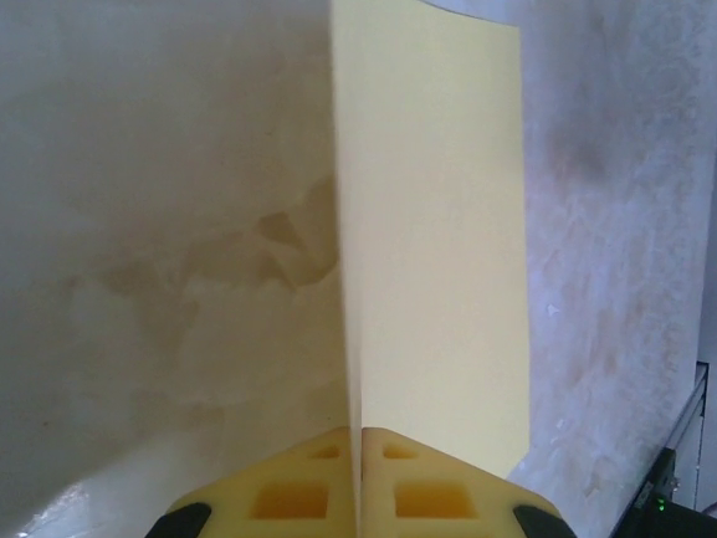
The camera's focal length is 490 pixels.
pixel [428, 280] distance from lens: 16.8 cm
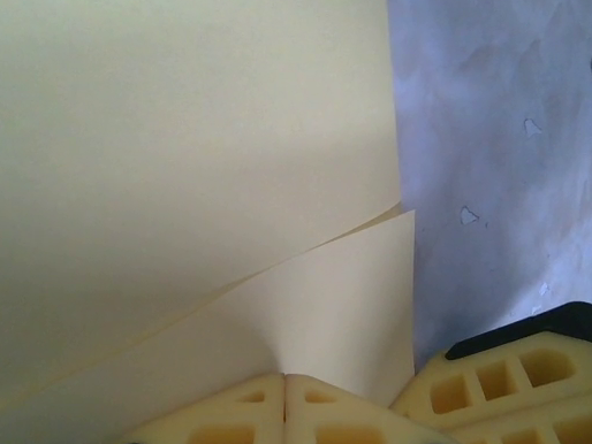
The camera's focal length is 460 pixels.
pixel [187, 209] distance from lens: 7.5 cm
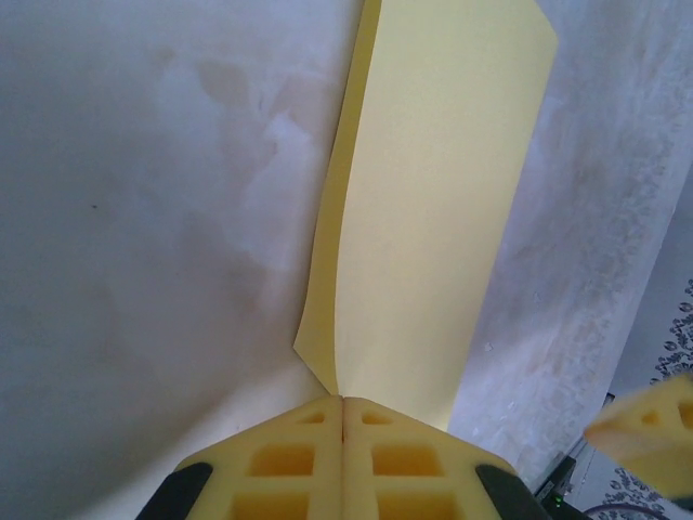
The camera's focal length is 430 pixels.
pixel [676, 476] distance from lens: 14.9 cm
